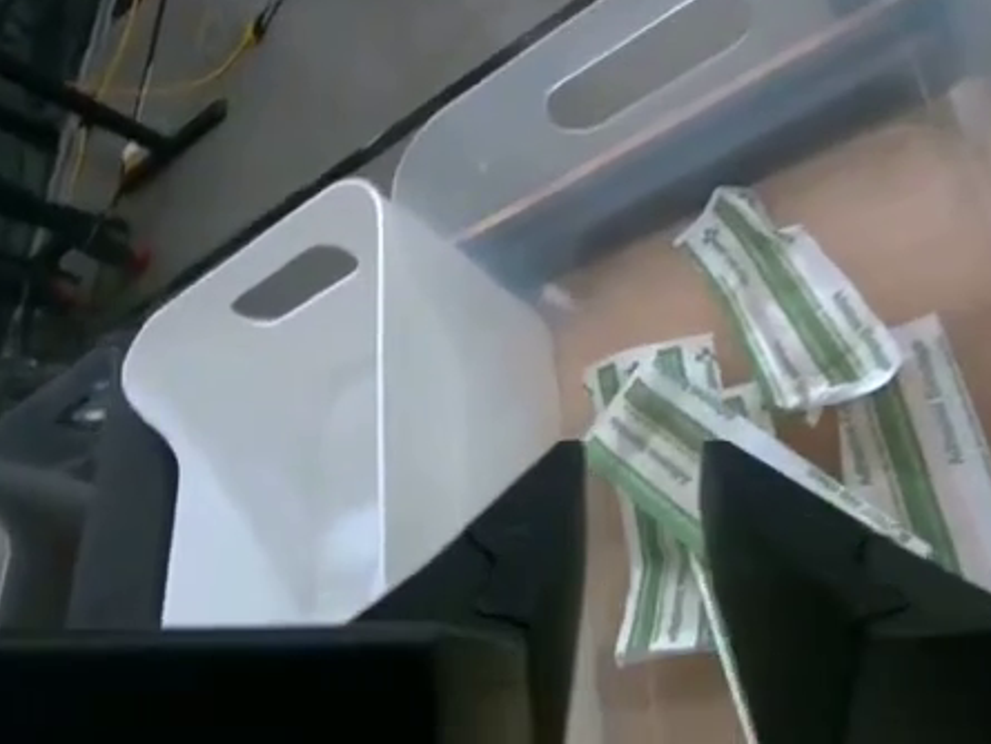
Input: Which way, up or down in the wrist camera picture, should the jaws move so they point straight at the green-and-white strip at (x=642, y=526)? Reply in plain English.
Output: Needs to go down.
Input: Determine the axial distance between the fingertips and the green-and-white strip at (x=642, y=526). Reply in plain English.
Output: 7.7 centimetres more.
